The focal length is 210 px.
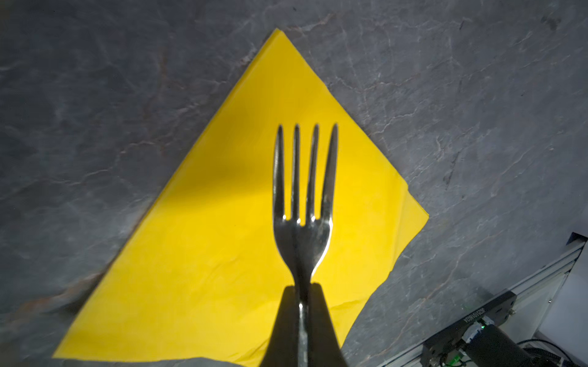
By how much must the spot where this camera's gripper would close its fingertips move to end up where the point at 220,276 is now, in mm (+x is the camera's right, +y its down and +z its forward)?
(-51, 10, 46)

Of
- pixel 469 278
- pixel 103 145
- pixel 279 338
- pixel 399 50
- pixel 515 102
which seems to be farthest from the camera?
pixel 469 278

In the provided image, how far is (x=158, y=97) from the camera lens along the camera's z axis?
0.322ft

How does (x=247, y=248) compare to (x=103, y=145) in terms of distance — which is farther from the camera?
(x=247, y=248)

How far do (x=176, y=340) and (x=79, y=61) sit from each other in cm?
16.2

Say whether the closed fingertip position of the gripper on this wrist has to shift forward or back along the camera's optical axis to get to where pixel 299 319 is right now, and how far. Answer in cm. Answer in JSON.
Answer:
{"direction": "back", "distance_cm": 2.0}

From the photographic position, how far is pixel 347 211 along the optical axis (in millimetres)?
158

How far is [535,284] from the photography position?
383 millimetres

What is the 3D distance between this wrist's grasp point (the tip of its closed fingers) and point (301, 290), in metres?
0.015

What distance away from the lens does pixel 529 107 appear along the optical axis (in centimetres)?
19.8

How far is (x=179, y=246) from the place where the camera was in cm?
12.4

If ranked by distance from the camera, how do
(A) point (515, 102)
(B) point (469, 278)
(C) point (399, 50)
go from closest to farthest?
1. (C) point (399, 50)
2. (A) point (515, 102)
3. (B) point (469, 278)

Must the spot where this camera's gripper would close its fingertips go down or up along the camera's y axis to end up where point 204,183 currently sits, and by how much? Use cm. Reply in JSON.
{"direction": "up", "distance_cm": 5.0}

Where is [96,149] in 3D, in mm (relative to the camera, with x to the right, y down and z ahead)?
(-94, -14, 97)

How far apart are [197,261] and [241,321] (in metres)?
0.064

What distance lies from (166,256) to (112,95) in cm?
8.4

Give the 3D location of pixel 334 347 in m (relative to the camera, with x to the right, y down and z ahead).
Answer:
(0.011, 0.044, 0.058)

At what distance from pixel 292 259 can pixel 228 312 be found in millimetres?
103

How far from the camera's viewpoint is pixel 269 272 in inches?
6.04

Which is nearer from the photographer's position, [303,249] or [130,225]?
[303,249]

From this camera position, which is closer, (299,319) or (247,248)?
(299,319)

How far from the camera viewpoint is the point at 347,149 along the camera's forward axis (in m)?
0.140

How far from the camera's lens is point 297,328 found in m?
0.069

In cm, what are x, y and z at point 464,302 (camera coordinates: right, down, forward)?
(24.5, 16.8, 30.2)

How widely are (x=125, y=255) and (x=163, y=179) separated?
4.7cm

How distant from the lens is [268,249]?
146 mm

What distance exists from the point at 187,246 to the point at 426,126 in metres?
0.188
